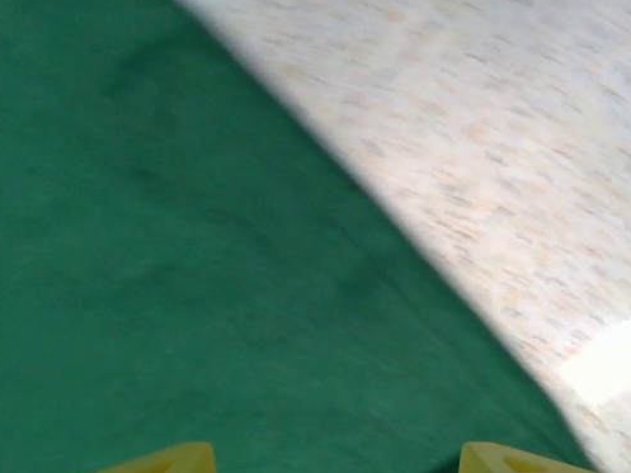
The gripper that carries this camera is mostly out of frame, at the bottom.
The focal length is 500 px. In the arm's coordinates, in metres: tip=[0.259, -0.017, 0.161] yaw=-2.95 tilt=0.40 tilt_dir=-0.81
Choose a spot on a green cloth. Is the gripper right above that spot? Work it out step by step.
Green cloth: pixel (112, 227)
Where the gripper would land: (404, 318)
Offset right in the image ≈ -0.152 m
Offset up in the image ≈ 0.044 m
Image right, in the arm's axes = (cos(yaw), sin(yaw)) = (cos(-2.95), sin(-2.95)) = (-0.982, -0.190)
Image up, in the arm's axes = (-sin(yaw), cos(yaw)) = (0.190, -0.982)
Move = offset right × image right + offset up × image up = -0.152 × (-0.982, -0.190) + 0.044 × (0.190, -0.982) = (0.158, -0.014) m
Goal = tip + move = (0.259, -0.017) + (0.158, -0.014) = (0.417, -0.031) m
Distance to move = √(0.158² + (-0.014)²) = 0.159 m
Lined up (within 0.02 m)? 0.159 ≥ 0.02, so no
